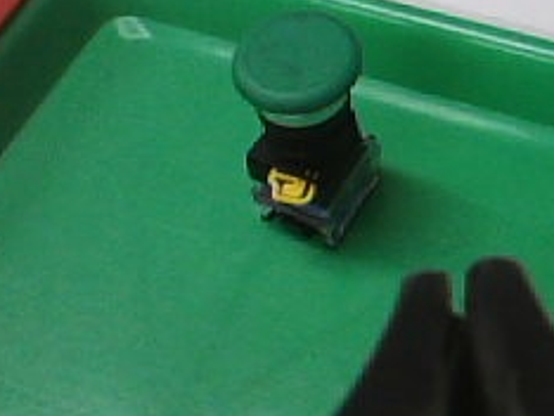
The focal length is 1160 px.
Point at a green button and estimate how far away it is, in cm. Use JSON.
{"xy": [299, 60], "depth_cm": 34.1}
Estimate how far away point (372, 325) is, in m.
0.371
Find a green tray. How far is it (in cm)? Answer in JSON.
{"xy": [110, 355], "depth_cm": 36.2}
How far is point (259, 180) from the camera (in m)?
0.373
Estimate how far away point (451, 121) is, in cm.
42.6
